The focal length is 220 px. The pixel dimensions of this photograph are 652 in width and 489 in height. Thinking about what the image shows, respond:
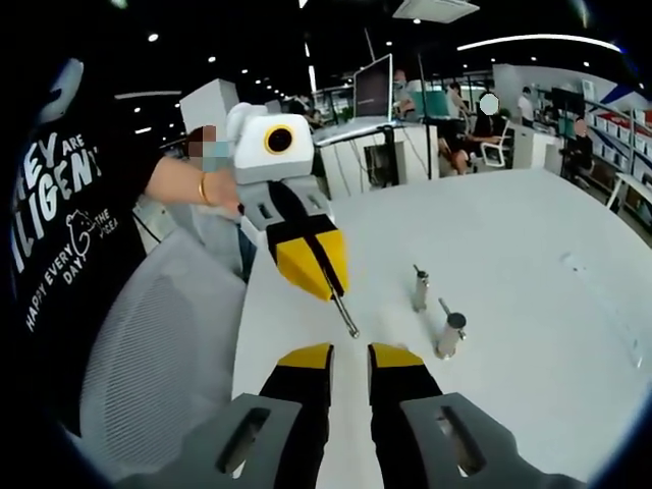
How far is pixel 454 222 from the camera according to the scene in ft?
1.324

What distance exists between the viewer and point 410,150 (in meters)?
1.877

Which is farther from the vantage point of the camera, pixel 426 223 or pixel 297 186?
pixel 426 223

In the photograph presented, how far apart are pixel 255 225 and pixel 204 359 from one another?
0.246 meters

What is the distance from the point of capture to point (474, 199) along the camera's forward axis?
0.468 meters

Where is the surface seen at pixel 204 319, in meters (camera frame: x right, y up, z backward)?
(-0.215, -0.113, -0.279)

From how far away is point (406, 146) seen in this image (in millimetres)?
1856

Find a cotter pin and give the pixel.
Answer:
[344,311]

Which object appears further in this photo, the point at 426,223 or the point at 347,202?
the point at 347,202

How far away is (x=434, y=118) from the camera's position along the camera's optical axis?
143.3 centimetres

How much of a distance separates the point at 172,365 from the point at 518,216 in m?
0.703

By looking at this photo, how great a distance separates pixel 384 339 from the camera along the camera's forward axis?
23.9 centimetres

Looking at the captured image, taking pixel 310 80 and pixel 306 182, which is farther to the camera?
pixel 310 80

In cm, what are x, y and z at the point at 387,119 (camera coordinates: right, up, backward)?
(15.0, 40.2, -57.8)

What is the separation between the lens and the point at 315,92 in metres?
3.842

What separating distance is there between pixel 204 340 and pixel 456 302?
372 mm

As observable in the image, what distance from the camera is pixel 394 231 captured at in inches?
16.42

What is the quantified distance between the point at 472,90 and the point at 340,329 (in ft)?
16.575
